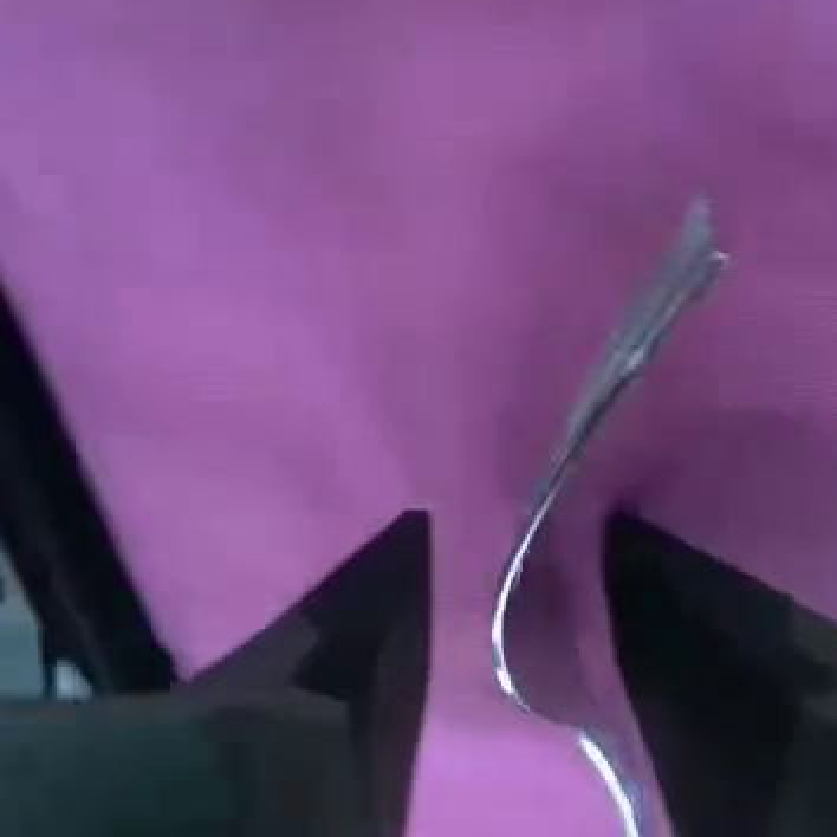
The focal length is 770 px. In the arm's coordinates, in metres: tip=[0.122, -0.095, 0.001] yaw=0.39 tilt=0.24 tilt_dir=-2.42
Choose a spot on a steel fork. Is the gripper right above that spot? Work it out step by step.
Steel fork: at (608, 400)
Spot straight below the gripper: (535, 537)
Gap right in the picture ~ 0.010 m
Gap up in the picture ~ 0.023 m
Picture right, in the arm's axes = (cos(yaw), sin(yaw)) = (cos(0.39), sin(0.39)) = (0.925, 0.380)
Picture up, in the arm's axes = (-sin(yaw), cos(yaw)) = (-0.380, 0.925)
Move = gap right * picture right + gap up * picture up = 0.010 * (0.925, 0.380) + 0.023 * (-0.380, 0.925) = (0.001, 0.025) m
New position = tip + move = (0.122, -0.095) + (0.001, 0.025) = (0.123, -0.070) m
Distance to move = sqrt(0.001**2 + 0.025**2) = 0.025 m
Lined up (within 0.02 m)? 0.025 >= 0.02, so no
